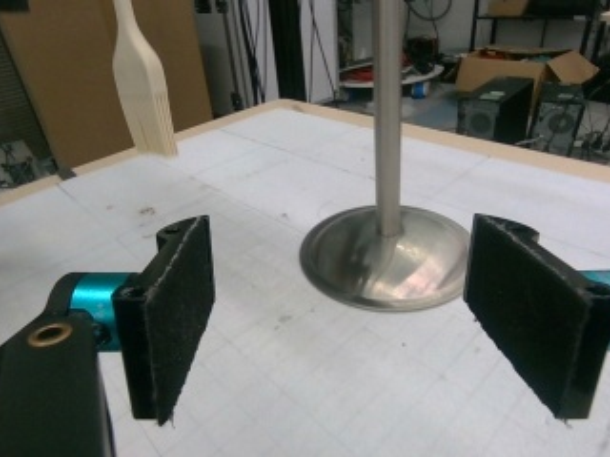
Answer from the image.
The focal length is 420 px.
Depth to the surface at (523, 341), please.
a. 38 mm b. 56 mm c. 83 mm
c. 83 mm
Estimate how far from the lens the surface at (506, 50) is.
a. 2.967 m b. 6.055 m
a. 2.967 m
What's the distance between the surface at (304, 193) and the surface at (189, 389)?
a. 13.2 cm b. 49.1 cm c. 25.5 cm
c. 25.5 cm
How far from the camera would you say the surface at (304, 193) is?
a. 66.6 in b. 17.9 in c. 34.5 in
b. 17.9 in
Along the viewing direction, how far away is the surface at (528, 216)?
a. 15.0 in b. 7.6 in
a. 15.0 in
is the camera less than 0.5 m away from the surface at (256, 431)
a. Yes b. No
a. Yes
